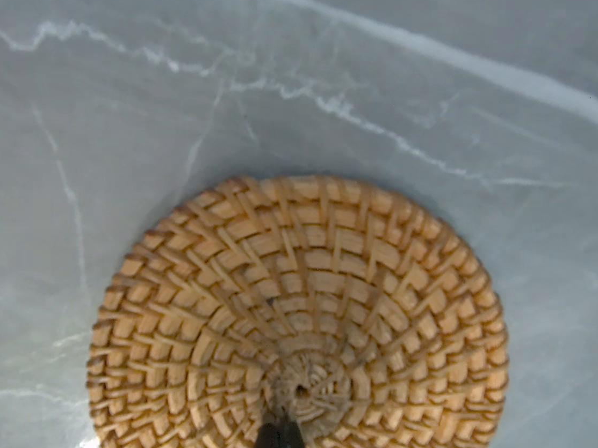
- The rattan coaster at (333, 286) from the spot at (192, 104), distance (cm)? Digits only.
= 5.0
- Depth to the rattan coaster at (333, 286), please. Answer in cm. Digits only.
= 8.6
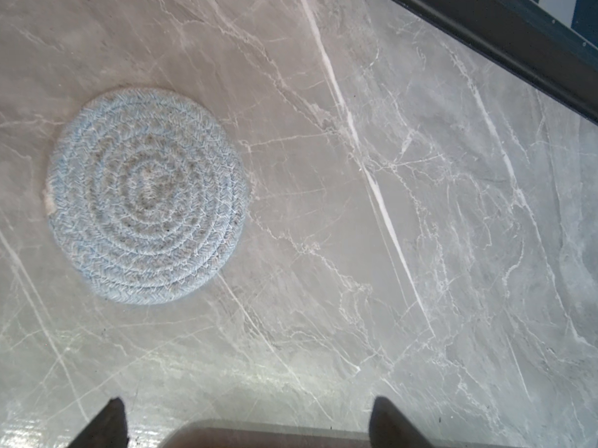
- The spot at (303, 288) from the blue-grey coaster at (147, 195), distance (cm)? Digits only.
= 11.1
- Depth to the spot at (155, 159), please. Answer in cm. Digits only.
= 16.9
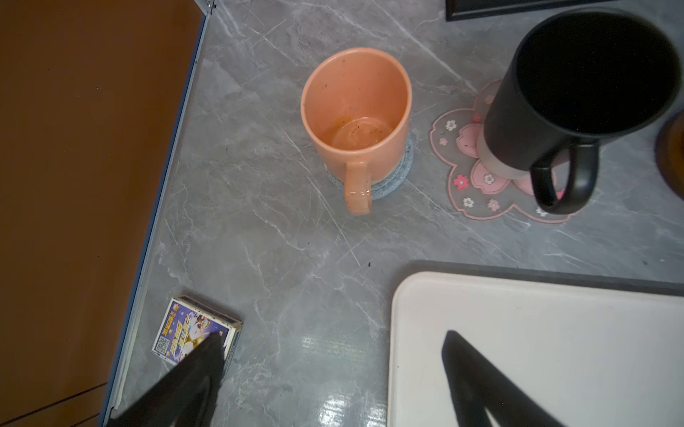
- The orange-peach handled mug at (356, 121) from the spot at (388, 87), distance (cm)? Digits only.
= 6.6
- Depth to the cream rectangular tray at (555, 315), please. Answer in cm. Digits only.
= 21.0
